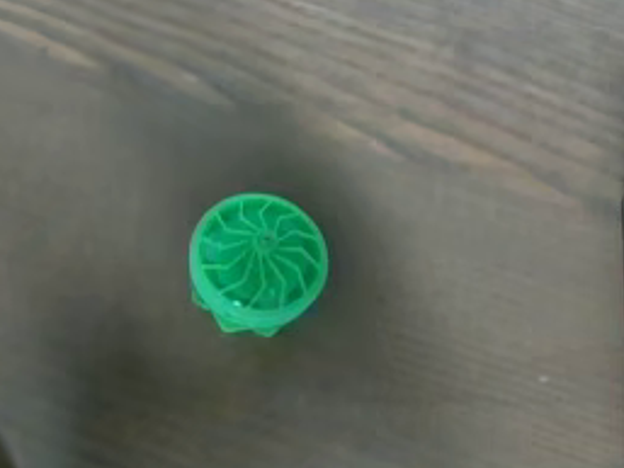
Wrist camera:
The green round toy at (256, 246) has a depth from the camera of 0.293 metres.
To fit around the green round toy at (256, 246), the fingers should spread 0.050 metres.
